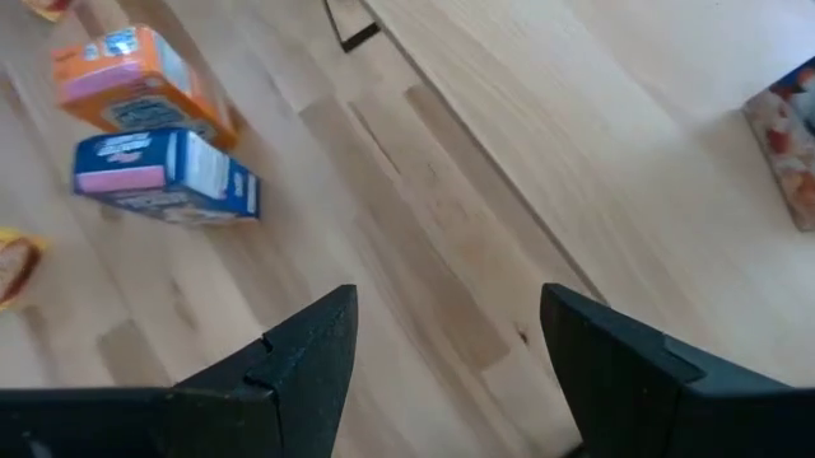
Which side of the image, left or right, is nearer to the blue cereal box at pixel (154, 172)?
left

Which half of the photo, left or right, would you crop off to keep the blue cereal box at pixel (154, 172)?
right

